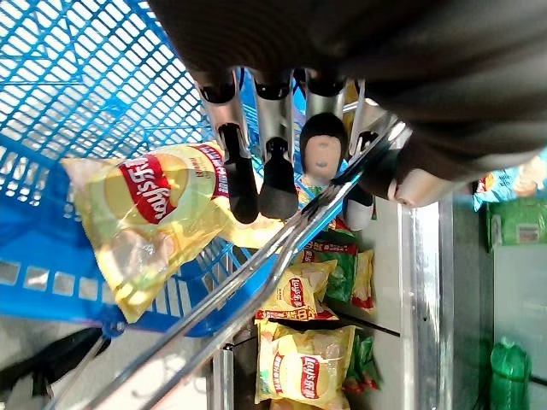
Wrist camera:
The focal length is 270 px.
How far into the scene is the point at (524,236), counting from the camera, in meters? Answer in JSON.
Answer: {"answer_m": 0.471}
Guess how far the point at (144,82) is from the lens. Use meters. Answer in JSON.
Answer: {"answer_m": 0.276}
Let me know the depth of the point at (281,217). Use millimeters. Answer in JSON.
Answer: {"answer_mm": 129}
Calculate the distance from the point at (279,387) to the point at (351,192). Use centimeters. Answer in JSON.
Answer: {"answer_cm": 59.7}
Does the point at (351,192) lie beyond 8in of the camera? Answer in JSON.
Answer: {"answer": false}
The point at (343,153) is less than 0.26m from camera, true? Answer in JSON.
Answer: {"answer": true}
